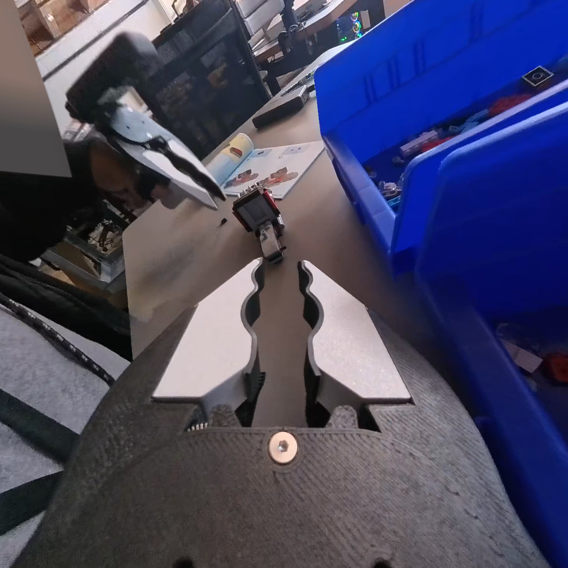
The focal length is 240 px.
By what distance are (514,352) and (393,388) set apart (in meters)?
0.093

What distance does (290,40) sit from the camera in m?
1.091

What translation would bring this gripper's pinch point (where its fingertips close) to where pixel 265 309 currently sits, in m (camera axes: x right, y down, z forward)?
(-0.016, 0.039, 0.070)

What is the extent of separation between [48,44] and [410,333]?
7843 mm

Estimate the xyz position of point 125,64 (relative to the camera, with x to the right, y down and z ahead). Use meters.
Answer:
(-0.156, -0.216, 0.234)

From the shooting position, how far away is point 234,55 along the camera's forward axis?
2.901ft

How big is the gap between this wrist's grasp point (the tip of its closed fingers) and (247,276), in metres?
0.044

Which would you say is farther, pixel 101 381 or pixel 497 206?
pixel 101 381

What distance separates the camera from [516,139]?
0.070 m

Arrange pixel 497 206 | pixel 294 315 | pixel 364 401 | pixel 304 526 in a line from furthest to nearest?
1. pixel 294 315
2. pixel 497 206
3. pixel 364 401
4. pixel 304 526

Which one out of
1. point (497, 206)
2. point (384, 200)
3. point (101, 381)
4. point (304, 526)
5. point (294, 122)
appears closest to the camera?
point (304, 526)

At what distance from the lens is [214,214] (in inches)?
15.81

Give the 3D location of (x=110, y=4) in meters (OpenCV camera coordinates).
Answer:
(-3.487, -5.618, 4.797)

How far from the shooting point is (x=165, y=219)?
0.510m

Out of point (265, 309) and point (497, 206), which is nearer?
point (497, 206)

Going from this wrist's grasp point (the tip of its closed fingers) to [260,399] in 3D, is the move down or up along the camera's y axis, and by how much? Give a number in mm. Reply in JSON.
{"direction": "down", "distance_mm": 100}

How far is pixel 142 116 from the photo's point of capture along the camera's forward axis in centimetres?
30.7

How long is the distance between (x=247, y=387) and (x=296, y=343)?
0.385ft

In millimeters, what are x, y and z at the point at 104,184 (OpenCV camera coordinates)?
(-237, -131, 315)

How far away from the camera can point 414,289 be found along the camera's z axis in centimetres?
16.6

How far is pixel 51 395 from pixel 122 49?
0.317 metres

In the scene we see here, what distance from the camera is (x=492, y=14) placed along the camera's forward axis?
0.201 meters

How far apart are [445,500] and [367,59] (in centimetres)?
30.4

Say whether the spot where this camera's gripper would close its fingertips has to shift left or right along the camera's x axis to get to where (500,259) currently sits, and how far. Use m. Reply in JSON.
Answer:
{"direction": "right", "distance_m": 0.093}

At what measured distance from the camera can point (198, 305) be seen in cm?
9.5

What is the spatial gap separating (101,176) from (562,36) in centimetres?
49.8

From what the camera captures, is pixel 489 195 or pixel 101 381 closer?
pixel 489 195
